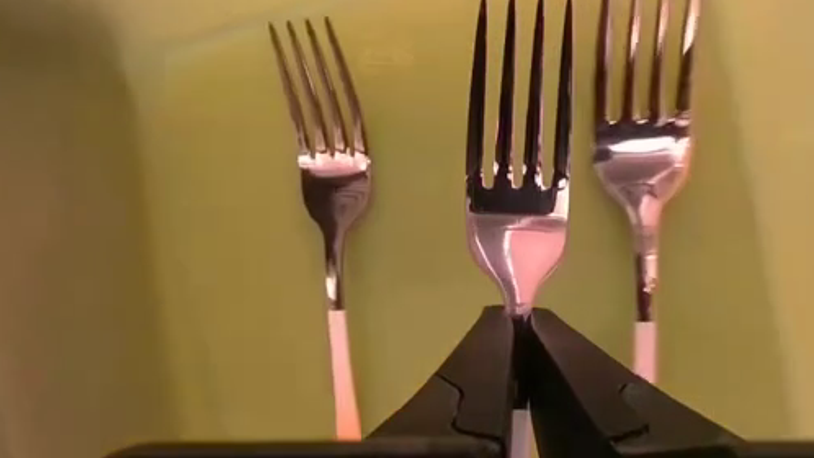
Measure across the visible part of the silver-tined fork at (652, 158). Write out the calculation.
True size ≈ 2.4 cm
Endpoints: (594, 155), (688, 161)
Apparent size = √((688 - 594)² + (161 - 155)²) = 94 px
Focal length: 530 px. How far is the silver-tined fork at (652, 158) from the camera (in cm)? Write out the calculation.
Depth = focal length · true size / apparent size = 530 · 2.4 / 94 = 13.5 cm
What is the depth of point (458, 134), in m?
0.146
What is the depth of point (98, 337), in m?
0.152
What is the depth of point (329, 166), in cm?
15.0
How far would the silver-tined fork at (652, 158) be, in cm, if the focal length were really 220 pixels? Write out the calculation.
Depth = focal length · true size / apparent size = 220 · 2.4 / 94 = 5.6 cm
